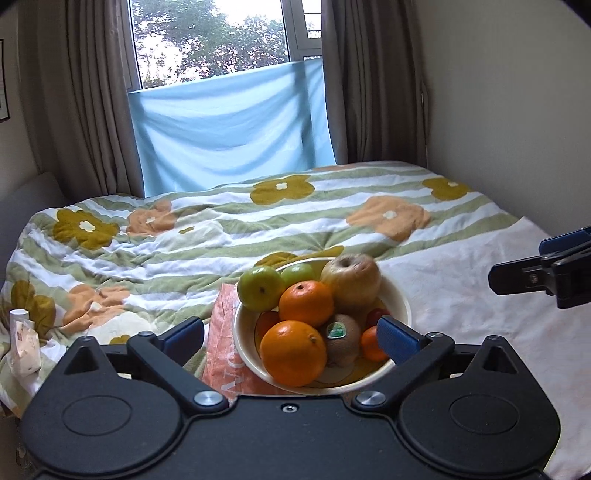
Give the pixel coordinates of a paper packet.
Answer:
(24, 343)

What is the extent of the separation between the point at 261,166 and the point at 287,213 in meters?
0.689

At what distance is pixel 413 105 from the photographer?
4.124 ft

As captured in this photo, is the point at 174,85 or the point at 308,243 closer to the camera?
the point at 308,243

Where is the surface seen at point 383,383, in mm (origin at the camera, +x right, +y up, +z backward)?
(26, -35, -68)

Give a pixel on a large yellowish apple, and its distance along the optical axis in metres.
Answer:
(351, 281), 0.289 metres

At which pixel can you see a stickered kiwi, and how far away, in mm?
(342, 342), 250 mm

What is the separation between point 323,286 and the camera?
28.6 cm

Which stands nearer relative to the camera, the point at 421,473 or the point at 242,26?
the point at 421,473

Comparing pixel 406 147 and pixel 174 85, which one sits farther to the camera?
pixel 406 147

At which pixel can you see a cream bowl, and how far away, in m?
(400, 297), 0.296 m

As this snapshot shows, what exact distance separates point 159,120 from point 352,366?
5.050 ft

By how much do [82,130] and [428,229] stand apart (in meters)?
1.637

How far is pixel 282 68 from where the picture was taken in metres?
1.248

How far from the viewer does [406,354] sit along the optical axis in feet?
0.343

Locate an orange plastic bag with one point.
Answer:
(222, 332)

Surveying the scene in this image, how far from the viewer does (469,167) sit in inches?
42.27

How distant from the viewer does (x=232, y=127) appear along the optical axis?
1.379 m

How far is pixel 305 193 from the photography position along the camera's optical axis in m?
1.054

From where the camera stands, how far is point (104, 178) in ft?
3.925

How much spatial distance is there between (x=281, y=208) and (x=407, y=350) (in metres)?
0.920

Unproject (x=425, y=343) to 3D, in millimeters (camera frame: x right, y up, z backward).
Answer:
(54, -34, -95)

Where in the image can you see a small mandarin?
(371,343)
